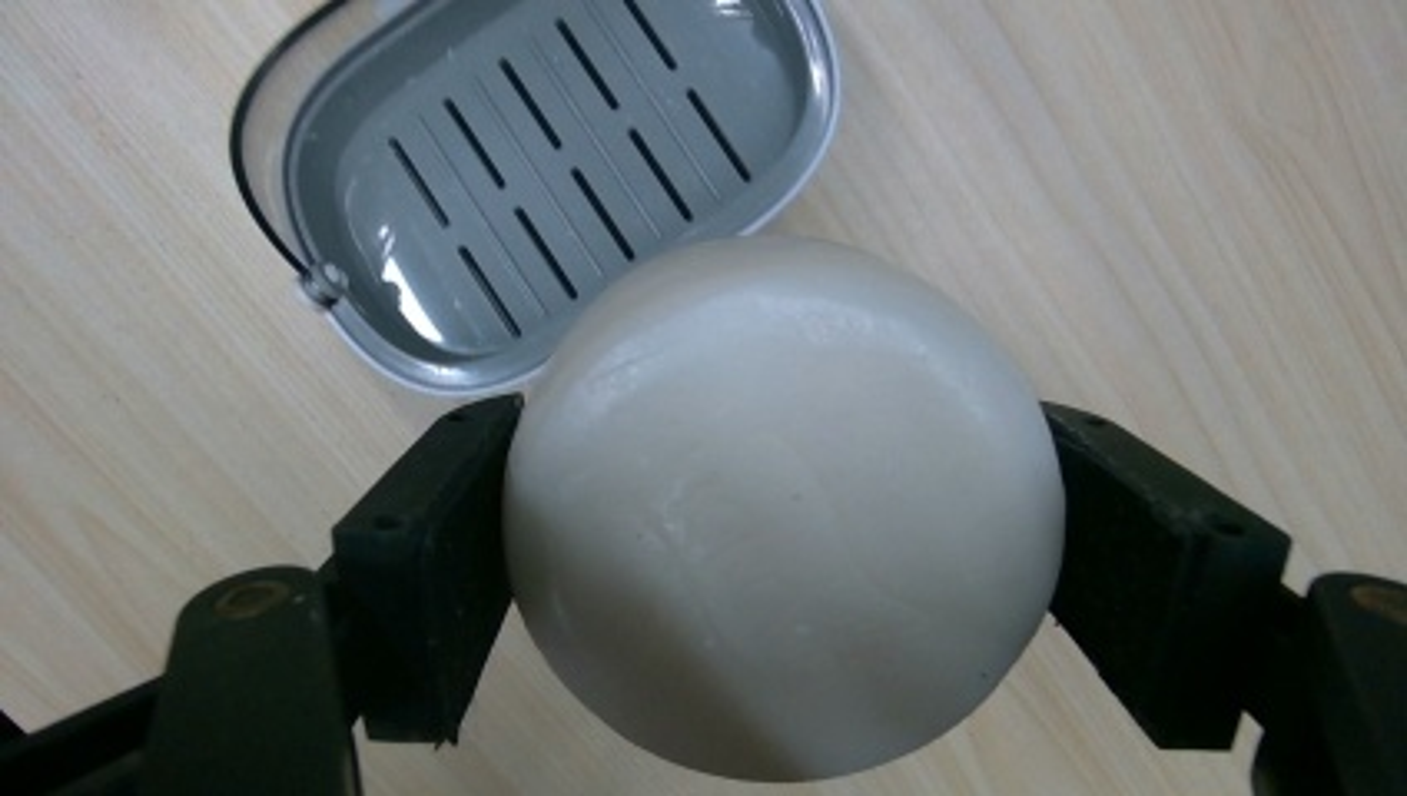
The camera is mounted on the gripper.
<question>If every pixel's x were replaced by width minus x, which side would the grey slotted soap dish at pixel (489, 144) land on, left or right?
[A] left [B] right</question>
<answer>B</answer>
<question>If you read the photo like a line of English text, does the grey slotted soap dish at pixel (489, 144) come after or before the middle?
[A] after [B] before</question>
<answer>B</answer>
